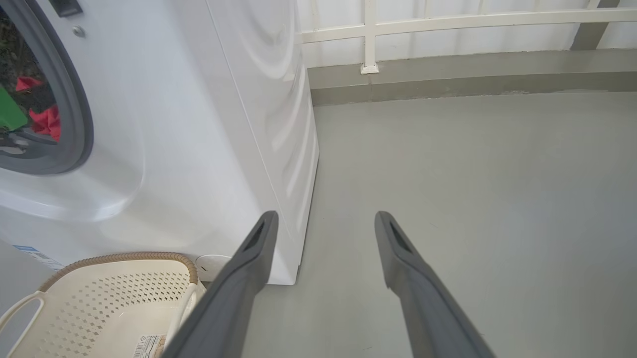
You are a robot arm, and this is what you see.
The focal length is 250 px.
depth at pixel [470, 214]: 54.1 centimeters
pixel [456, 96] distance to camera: 90.9 centimeters
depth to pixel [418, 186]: 62.1 centimeters
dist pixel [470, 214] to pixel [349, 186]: 28.8 centimeters
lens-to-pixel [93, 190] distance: 32.9 centimeters
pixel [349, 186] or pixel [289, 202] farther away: pixel [349, 186]
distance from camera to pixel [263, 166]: 31.1 centimeters
